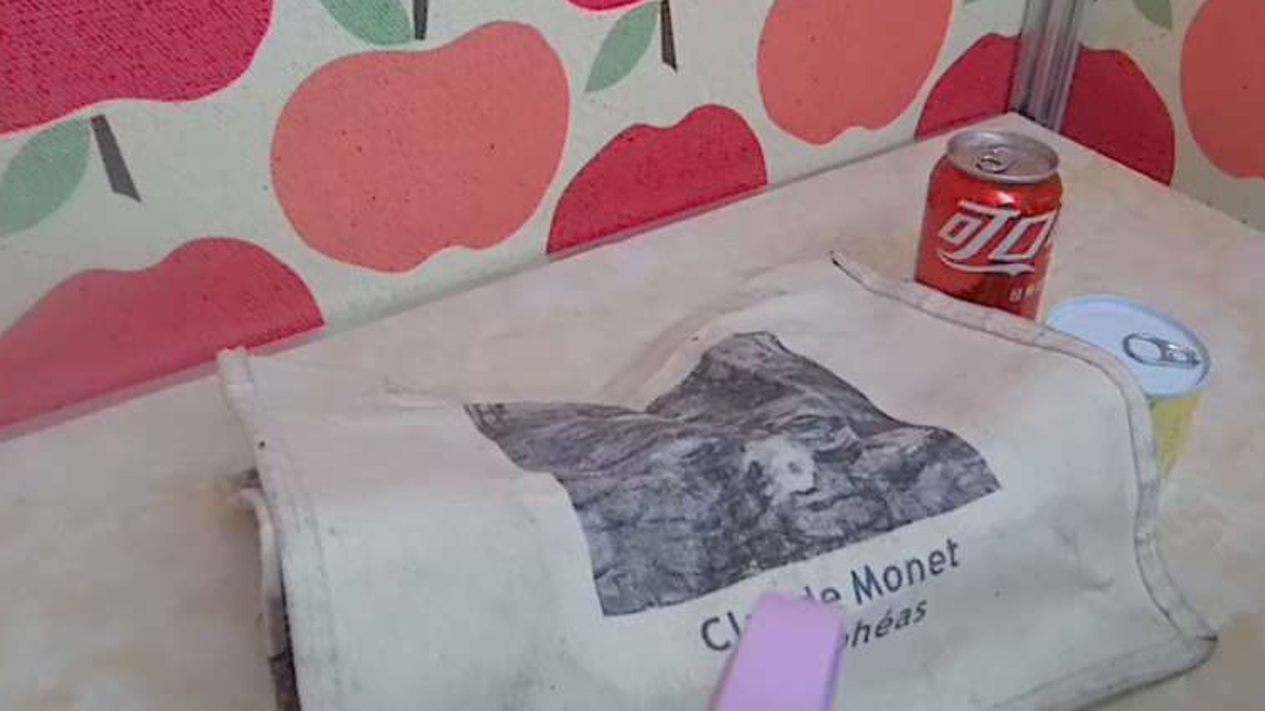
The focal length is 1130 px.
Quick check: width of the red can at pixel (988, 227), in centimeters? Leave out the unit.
6.1
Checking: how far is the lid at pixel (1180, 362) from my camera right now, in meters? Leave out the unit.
0.524
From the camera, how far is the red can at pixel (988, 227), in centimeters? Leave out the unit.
54.9
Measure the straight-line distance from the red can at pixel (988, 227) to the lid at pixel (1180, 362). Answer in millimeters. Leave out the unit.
105
